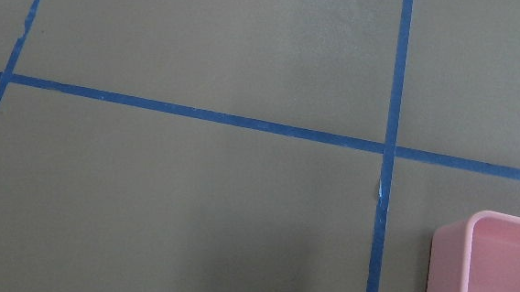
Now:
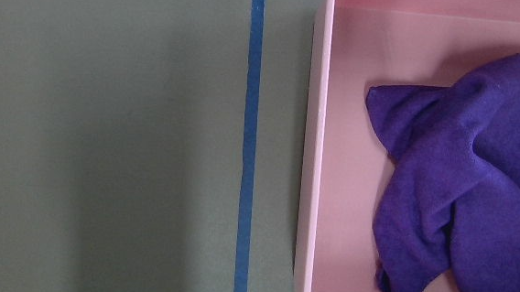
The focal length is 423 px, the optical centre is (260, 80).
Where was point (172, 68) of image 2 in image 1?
[300, 264]
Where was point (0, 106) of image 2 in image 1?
[150, 275]
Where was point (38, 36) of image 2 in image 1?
[193, 217]
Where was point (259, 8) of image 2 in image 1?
[382, 221]
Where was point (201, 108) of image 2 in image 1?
out of view
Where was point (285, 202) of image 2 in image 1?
out of view
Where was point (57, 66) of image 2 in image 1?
[203, 246]
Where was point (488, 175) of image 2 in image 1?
out of view
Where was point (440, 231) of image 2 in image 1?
out of view
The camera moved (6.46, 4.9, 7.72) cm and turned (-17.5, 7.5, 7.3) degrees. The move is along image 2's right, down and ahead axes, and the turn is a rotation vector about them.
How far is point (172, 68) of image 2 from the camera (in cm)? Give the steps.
In image 1: (300, 264)
Lens distortion: small
Without the rotation = (300, 264) rotated by (17.5, -7.5, -7.3) degrees = (257, 122)
Shift in x = 257 − 172 = 85 px
Pixels from centre = 257 − 260 = -3 px
Depth = (focal length × move right − pixels from centre × move ahead) ÷ shift = (423 × 6.46 − (-3) × 7.72) ÷ 85 = (2732.58 − (-23.16)) ÷ 85 = 2755.74 ÷ 85 = 32.4 cm
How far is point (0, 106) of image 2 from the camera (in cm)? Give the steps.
In image 1: (150, 275)
Lens distortion: small
Without the rotation = (150, 275) rotated by (17.5, -7.5, -7.3) degrees = (118, 153)
Shift in x = 118 − 0 = 118 px
Pixels from centre = 118 − 260 = -142 px
Depth = (focal length × move right − pixels from centre × move ahead) ÷ shift = (423 × 6.46 − (-142) × 7.72) ÷ 118 = (2732.58 − (-1096.24)) ÷ 118 = 3828.82 ÷ 118 = 32.4 cm
